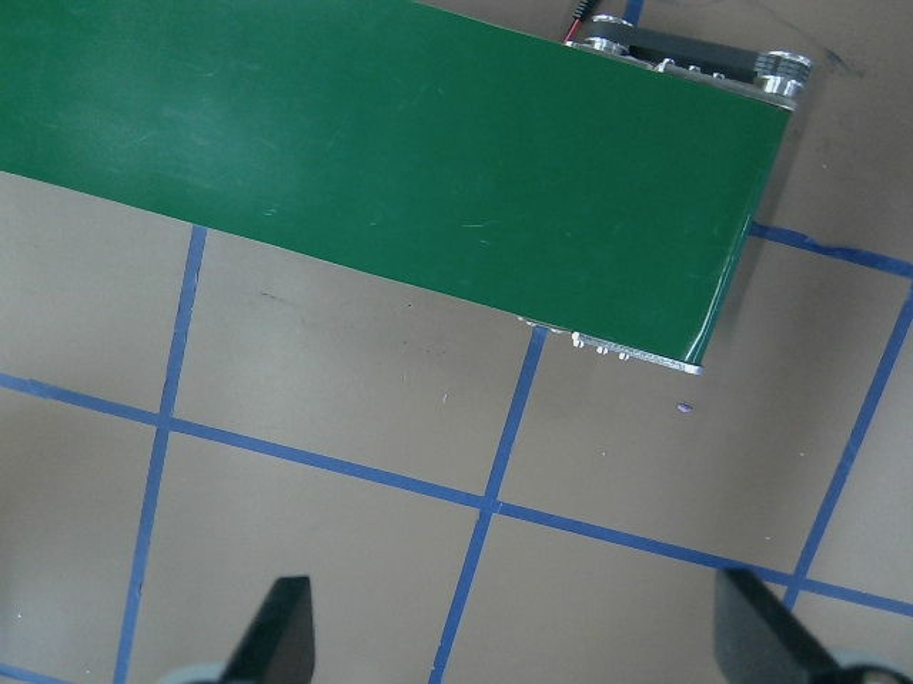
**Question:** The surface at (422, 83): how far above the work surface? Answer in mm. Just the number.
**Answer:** 69

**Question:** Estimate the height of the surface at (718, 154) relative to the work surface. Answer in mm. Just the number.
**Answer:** 70

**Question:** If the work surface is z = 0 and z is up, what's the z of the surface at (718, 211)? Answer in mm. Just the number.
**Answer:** 69

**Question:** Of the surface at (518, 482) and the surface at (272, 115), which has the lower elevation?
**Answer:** surface at (518, 482)

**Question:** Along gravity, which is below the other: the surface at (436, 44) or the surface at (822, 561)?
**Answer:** surface at (822, 561)

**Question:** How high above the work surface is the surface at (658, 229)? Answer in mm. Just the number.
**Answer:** 70

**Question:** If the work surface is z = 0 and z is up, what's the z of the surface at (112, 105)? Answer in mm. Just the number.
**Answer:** 71

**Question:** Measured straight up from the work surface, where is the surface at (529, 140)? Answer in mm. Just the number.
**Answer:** 70

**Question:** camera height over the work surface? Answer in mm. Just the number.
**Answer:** 455

